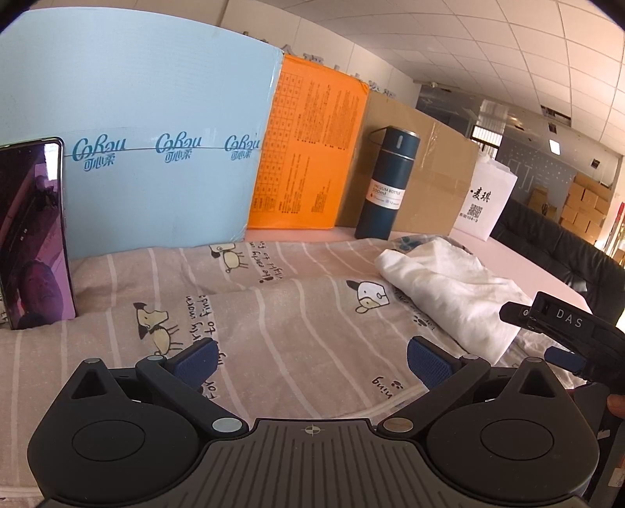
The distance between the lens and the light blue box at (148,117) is 8.4 inches.
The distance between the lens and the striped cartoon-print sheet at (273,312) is 10.0 inches.
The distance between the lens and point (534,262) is 55.3 inches.
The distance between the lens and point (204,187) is 12.0 inches.
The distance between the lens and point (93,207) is 8.2 inches.
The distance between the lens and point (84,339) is 6.5 inches.
